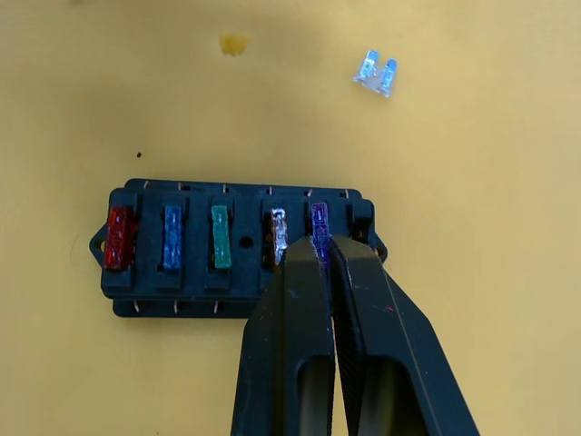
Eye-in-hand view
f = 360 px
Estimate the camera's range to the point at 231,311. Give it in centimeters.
Its depth is about 12.5 centimeters.

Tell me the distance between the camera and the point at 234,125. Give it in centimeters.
It's roughly 15.1 centimeters from the lens.

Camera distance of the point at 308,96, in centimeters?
Depth: 15.8 centimeters.

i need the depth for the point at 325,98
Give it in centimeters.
Approximately 15.9 centimeters.

